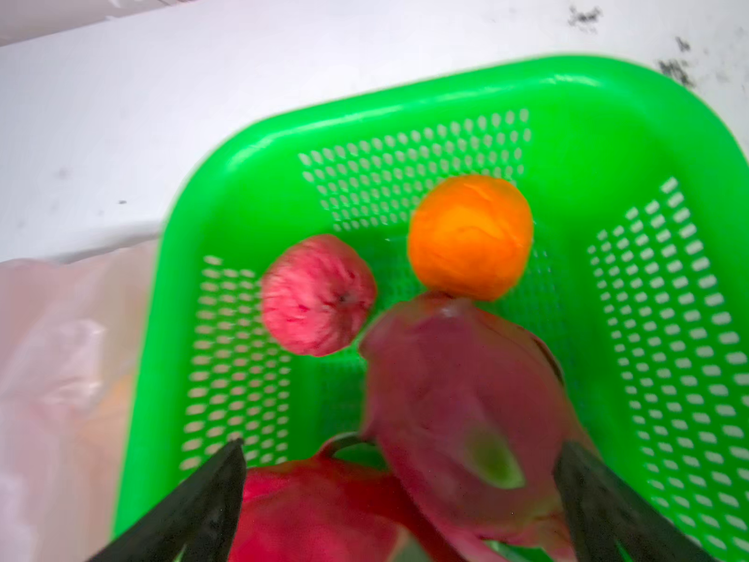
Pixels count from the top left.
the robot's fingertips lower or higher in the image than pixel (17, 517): Higher
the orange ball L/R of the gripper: Right
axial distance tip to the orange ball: 95 millimeters
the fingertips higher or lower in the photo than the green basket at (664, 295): Lower
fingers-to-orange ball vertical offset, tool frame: 38 millimeters up
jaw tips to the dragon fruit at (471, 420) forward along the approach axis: 21 millimeters
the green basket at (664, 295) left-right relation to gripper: Right
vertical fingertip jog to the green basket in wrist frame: 12 millimeters up
